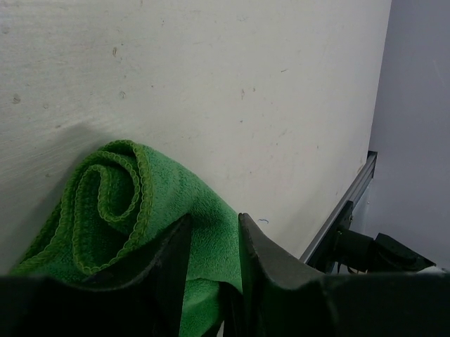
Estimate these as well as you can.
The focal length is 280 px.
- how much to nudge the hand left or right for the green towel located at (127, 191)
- Something like 0.036 meters left.
